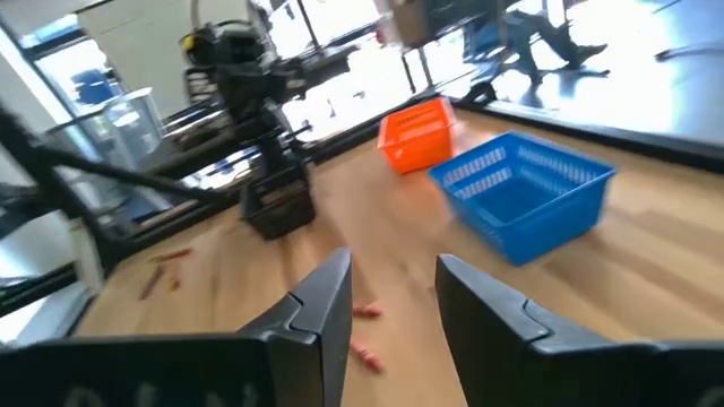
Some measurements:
Panning which way, right or left, would carry the blue basket at x=524, y=187 out of view before it ever reaches the centre? -> Left
For a person standing where the camera is and facing the same way, which hand, right or left, is farther from the blue basket at x=524, y=187? -> Left
